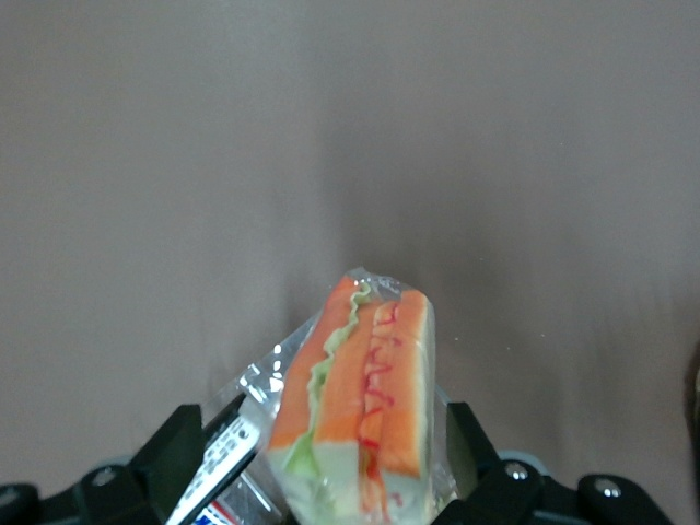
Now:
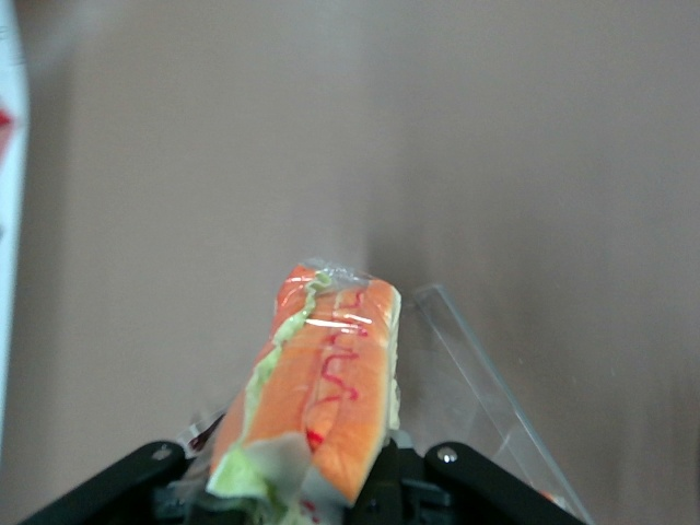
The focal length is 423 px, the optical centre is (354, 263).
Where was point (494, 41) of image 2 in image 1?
[398, 22]
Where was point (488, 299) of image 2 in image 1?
[420, 282]
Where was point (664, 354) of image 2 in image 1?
[587, 312]
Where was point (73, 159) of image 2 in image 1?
out of view
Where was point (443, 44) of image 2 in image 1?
[347, 30]
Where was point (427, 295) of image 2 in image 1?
hidden
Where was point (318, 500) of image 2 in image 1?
moved
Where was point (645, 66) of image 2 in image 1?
[543, 37]
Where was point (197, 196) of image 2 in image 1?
[111, 213]
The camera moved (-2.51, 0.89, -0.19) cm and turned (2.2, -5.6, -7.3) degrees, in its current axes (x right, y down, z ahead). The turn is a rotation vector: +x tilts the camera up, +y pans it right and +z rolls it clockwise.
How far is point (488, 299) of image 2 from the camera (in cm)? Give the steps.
Same point in image 1: (420, 282)
Lens distortion: small
With the camera's turn undone = (420, 282) rotated by (-2.2, 5.6, 7.3) degrees = (459, 310)
Disparity in x = 459 − 488 = -29 px
Pixels from centre = 459 − 354 = 105 px
Depth = (focal length × move right − pixels from centre × move ahead) / disparity = (423 × (-2.51) − 105 × (-0.19)) / (-29) = (-1061.73 − (-19.95)) / (-29) = -1041.78 / (-29) = 35.9 cm
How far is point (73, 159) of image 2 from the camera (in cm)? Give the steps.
Same point in image 1: out of view, so can't triangulate
Depth by eye ≈ 41.6 cm
